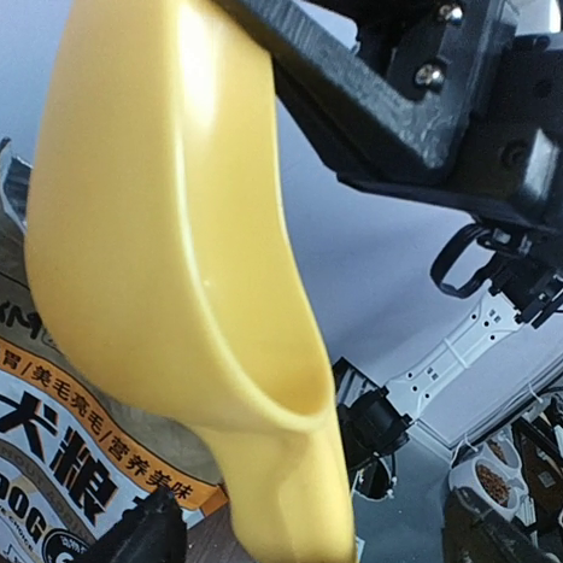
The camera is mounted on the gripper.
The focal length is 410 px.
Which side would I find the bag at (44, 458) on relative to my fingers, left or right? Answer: Left!
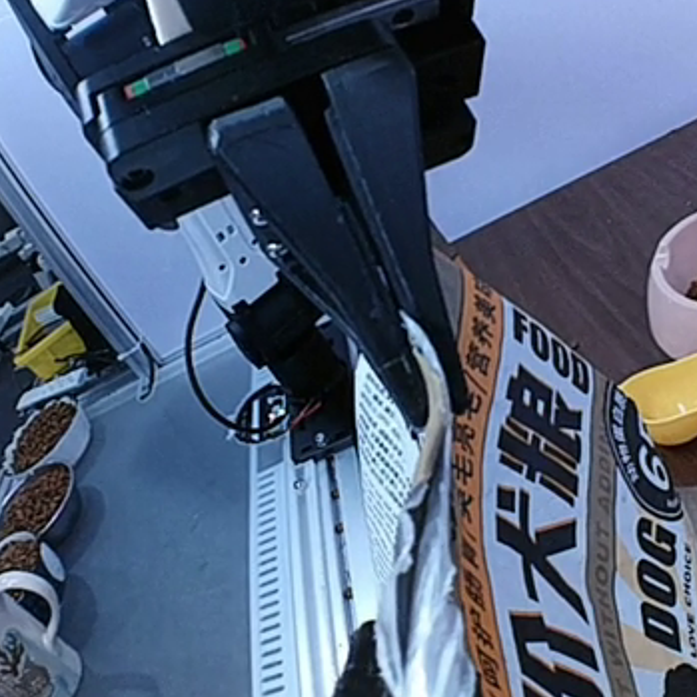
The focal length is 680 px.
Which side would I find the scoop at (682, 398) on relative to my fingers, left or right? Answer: Right!
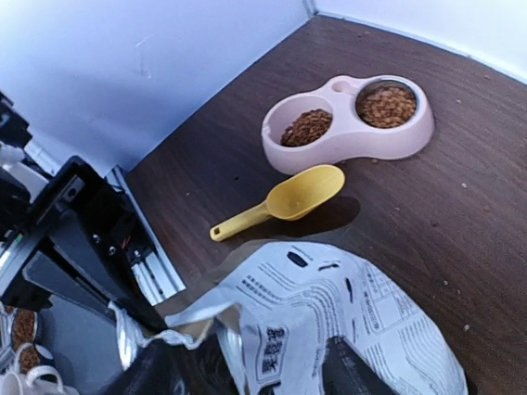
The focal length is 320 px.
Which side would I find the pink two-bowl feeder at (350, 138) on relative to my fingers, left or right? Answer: Right!
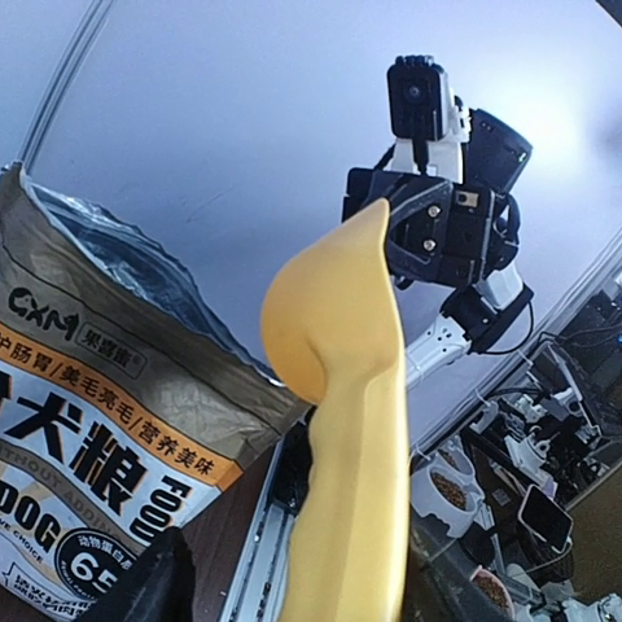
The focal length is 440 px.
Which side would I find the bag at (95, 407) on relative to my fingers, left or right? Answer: Left!
